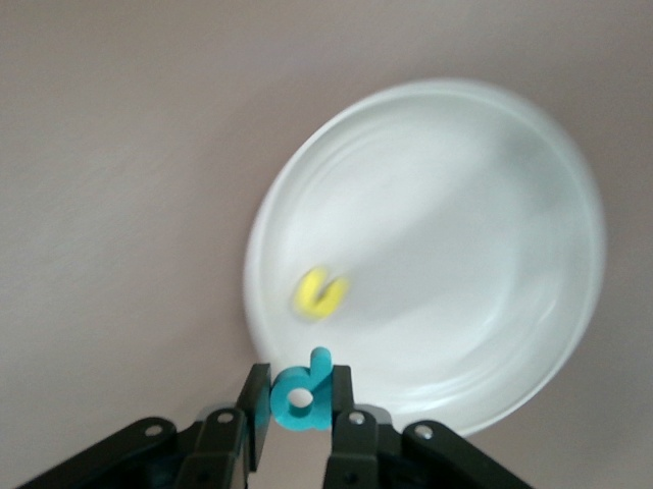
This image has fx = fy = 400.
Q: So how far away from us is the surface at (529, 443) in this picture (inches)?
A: Approximately 10.5 in.
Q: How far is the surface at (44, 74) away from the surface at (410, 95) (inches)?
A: Approximately 7.2 in.
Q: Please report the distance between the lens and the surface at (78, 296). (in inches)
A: Approximately 8.4 in.
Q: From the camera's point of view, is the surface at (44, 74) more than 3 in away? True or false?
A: True.
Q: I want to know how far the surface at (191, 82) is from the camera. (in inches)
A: Approximately 8.0 in.
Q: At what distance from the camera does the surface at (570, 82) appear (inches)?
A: Approximately 9.0 in.
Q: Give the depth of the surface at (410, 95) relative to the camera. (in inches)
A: Approximately 7.7 in.
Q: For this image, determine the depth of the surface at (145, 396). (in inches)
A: Approximately 8.9 in.
